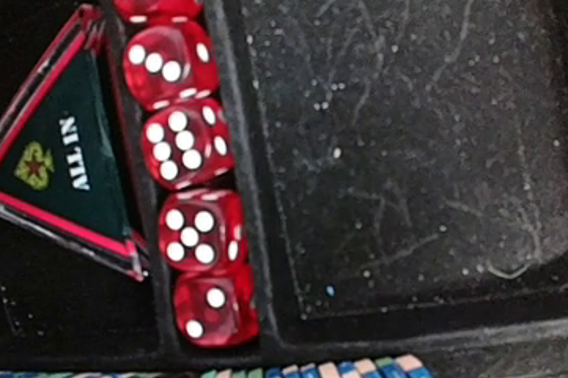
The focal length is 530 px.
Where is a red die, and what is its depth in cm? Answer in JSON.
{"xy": [214, 306], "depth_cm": 10.9}
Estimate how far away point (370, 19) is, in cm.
10.5
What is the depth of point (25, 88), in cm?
12.0
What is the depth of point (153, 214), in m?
0.12
